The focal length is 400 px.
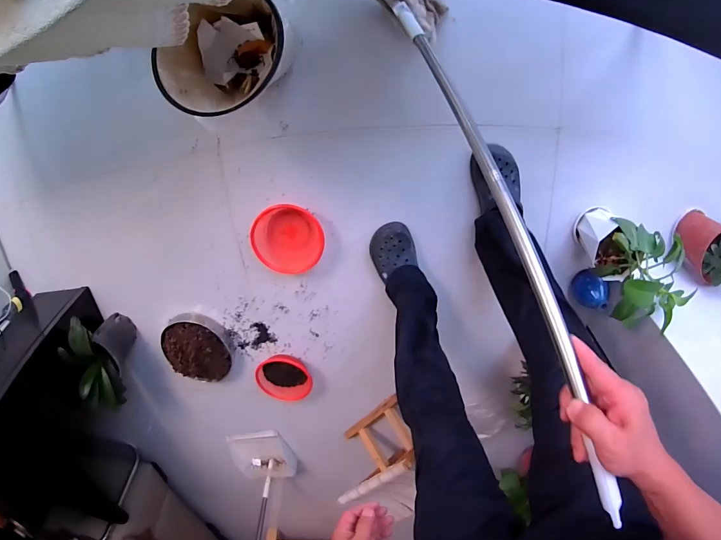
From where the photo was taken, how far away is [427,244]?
95.9cm

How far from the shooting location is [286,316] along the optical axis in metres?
1.078

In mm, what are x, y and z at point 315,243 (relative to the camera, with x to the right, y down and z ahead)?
(-104, -60, 908)

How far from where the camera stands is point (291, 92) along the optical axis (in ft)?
2.596

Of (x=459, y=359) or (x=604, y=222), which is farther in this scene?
(x=459, y=359)

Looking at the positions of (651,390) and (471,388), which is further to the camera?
(471,388)

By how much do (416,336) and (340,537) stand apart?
1.379 feet

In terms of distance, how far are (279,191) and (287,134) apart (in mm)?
135

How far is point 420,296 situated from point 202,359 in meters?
0.646

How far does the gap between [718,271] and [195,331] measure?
142.5cm

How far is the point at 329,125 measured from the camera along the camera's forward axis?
0.834 meters

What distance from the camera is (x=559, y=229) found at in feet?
2.913

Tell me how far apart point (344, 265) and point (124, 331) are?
71.4 centimetres

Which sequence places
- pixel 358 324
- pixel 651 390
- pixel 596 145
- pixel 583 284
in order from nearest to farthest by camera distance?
pixel 651 390 → pixel 596 145 → pixel 583 284 → pixel 358 324

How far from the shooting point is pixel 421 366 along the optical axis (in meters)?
0.724

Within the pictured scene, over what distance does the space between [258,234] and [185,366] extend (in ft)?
1.507

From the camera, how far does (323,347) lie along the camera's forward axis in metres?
1.127

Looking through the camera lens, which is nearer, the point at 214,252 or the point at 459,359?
the point at 214,252

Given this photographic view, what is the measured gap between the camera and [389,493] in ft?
3.371

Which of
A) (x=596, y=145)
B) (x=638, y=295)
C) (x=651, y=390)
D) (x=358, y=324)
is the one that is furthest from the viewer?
(x=358, y=324)

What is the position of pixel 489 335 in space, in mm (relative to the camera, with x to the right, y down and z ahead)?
(358, 181, 1053)

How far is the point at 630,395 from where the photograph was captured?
0.282 m

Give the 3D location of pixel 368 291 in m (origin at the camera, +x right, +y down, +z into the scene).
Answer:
(0.020, 0.055, 1.013)
